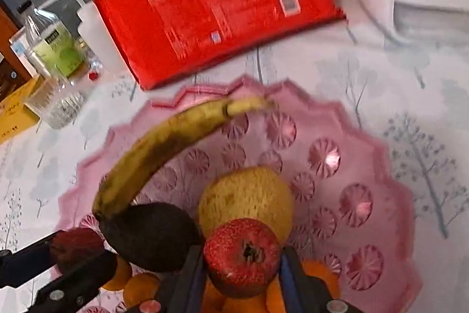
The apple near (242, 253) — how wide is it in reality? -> 3.0 cm.
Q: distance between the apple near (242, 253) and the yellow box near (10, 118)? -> 56.6 cm.
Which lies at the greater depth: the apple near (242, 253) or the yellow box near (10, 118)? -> The yellow box.
